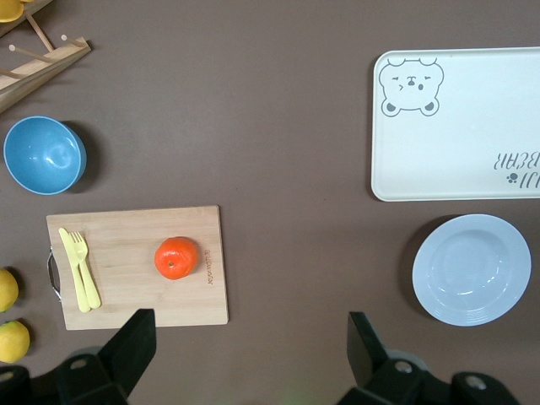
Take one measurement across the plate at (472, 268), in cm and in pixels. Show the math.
True span ≈ 22.2 cm
Opposite edges: (471, 214), (471, 326)
Span in pixels = 326 - 214 = 112 px
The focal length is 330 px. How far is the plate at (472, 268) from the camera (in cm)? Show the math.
Depth = focal length · true span / span in pixels = 330 · 22.2 / 112 = 65.4 cm
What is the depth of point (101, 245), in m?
0.626
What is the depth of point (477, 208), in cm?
62.2
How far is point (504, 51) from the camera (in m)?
0.572
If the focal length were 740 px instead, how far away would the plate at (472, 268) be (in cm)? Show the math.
Depth = focal length · true span / span in pixels = 740 · 22.2 / 112 = 146.7 cm
